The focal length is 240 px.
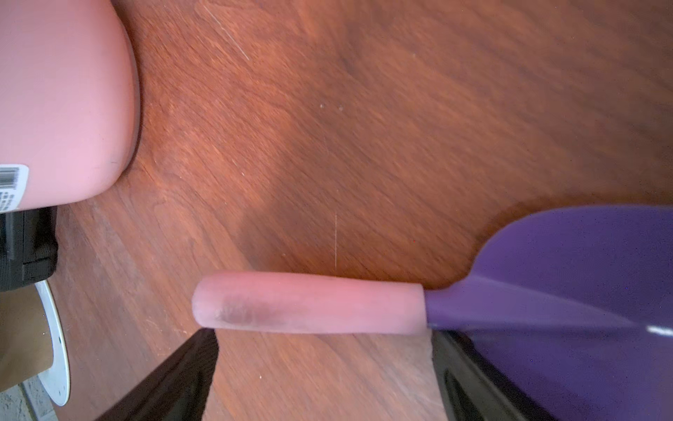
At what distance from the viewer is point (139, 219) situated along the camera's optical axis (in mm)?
208

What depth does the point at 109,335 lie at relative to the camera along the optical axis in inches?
11.02

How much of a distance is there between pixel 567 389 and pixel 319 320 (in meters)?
0.08

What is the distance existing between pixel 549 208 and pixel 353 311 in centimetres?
7.2

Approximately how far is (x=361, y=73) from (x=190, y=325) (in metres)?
0.21

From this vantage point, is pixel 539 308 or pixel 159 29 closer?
pixel 539 308

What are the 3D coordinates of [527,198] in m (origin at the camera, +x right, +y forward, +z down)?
(0.067, 0.078, -0.003)

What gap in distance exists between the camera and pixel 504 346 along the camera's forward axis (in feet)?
0.26

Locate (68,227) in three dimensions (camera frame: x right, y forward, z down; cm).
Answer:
(-32.7, 29.8, 2.4)

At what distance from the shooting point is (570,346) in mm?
71

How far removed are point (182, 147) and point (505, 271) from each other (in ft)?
0.63

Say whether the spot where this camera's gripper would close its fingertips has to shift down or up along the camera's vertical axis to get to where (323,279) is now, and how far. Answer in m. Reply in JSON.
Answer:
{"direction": "up", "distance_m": 0.023}

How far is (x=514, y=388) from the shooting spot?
6.3cm

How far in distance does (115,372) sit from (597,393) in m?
0.42

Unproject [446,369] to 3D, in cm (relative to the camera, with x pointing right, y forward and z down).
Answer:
(4.5, 8.8, 5.7)

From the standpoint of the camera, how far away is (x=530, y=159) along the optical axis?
0.08 meters

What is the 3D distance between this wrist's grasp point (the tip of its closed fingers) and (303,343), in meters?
0.04

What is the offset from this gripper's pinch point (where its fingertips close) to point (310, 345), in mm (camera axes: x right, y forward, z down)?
(-9, 35, 21)

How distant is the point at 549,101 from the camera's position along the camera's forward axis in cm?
7.4

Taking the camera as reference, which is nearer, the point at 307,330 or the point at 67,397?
the point at 307,330

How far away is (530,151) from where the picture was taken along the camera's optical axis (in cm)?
7.8

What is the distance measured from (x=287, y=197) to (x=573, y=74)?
115 millimetres

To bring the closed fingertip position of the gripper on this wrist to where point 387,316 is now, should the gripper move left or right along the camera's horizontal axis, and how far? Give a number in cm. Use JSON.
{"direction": "right", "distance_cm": 2.2}

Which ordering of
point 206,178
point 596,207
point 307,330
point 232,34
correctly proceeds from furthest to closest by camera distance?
point 206,178
point 232,34
point 307,330
point 596,207

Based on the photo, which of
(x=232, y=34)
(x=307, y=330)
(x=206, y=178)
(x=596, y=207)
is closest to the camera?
(x=596, y=207)

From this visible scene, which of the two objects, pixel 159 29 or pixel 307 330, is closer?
pixel 307 330

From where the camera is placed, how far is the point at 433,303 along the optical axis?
8.5 cm
